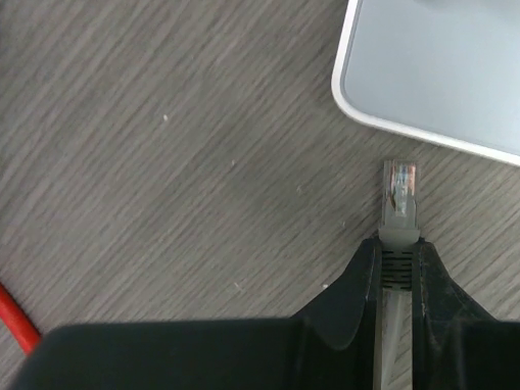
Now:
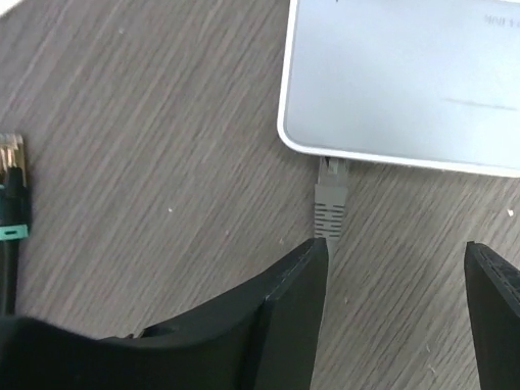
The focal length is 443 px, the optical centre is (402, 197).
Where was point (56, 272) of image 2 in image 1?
[17, 161]
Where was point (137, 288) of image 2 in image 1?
[114, 204]
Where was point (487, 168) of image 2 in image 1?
out of view
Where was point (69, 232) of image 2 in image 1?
[36, 116]
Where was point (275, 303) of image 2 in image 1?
on the gripper
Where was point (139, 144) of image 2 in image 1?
[135, 20]
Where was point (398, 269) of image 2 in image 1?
hidden
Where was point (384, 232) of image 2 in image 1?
[430, 208]
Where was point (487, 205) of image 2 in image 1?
out of view
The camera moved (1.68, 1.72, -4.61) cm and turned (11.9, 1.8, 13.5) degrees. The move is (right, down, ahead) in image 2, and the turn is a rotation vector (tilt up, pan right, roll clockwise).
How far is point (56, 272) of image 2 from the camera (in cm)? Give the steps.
Same point in image 1: (17, 161)
Lens distortion: too large to triangulate
Depth ~ 18.7 cm
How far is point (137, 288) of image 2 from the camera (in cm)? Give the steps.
Same point in image 1: (114, 204)
Lens distortion: small
Corrected for the turn = (114, 204) rotated by (-11.9, -1.8, -13.5) degrees = (103, 372)
Shift in y = 372 - 288 = 84 px
Pixels from centre = 372 - 197 = 175 px
Depth = (focal length * move down - pixels from centre * move ahead) / shift = (443 * 1.72 - 175 * (-4.61)) / 84 = (761.96 - (-806.75)) / 84 = 1568.71 / 84 = 18.7 cm
